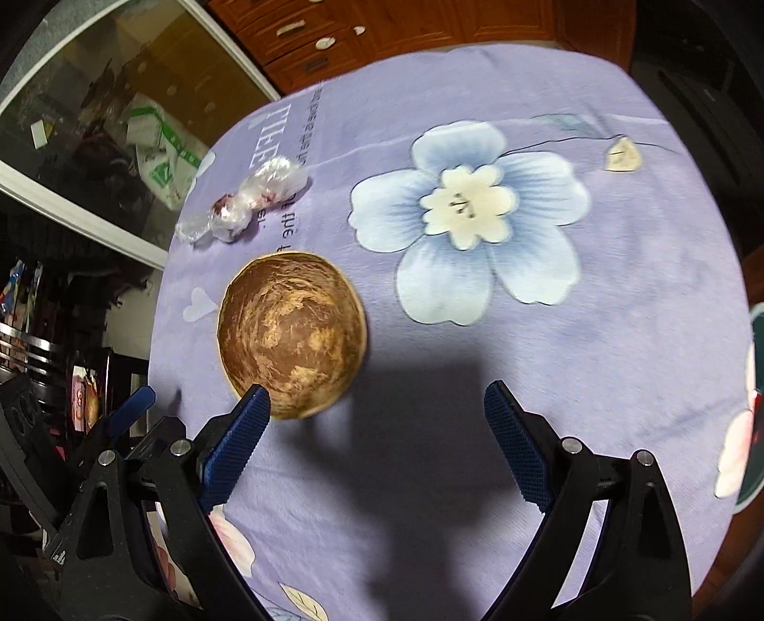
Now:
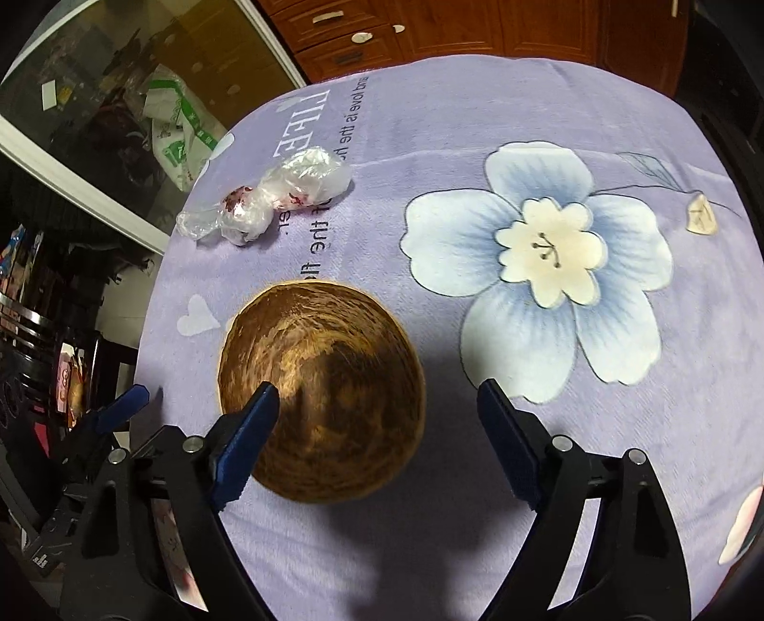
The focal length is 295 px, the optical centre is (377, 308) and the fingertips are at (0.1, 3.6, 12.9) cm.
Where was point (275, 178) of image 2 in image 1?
[250, 185]
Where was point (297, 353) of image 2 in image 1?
[276, 311]
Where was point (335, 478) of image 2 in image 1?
[309, 402]
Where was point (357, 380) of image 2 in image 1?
[322, 327]
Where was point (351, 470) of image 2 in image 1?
[320, 394]
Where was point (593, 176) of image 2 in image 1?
[506, 140]
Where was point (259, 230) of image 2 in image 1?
[242, 226]
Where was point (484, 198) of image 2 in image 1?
[410, 175]
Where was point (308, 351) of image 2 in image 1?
[284, 309]
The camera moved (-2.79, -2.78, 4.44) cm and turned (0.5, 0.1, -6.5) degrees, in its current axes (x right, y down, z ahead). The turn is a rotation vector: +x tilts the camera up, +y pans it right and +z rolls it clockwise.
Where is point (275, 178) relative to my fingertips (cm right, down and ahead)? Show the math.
Same point in image 1: (250, 185)
Lens distortion: too large to triangulate
Depth ≈ 17.1 cm
Right of the camera ≈ -6.6 cm
Down from the camera ≈ -8.4 cm
Offset = (right, down, depth) − fingertips = (-6.6, -8.4, 17.1) − (0.1, 3.6, 12.9) = (-6.7, -12.0, 4.2) cm
Between the fingers? no
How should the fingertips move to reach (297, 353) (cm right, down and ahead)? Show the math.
Same point in image 1: (276, 311)
Lens distortion: small
Corrected for the turn = (276, 311) rotated by (-0.5, -0.1, 6.5) degrees = (276, 302)
Parallax in y = 302 − 353 = -51 px
Pixels from centre = 302 − 308 = -6 px
Depth = (focal length × move down − pixels from centre × move ahead) ÷ parallax = (295 × (-2.78) − (-6) × 4.44) ÷ (-51) = (-820.1 − (-26.64)) ÷ (-51) = -793.46 ÷ (-51) = 15.6 cm
Right of the camera ≈ -4.4 cm
Down from the camera ≈ 2.5 cm
Offset = (right, down, depth) − fingertips = (-4.4, 2.5, 15.6) − (0.1, 3.6, 12.9) = (-4.5, -1.1, 2.7) cm
Between the fingers? no
